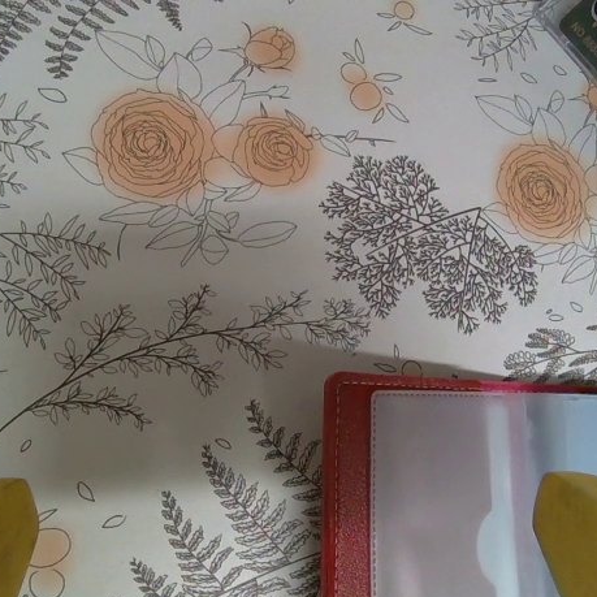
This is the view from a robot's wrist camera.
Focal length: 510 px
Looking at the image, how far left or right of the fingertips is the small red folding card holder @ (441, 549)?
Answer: right: 5.1cm
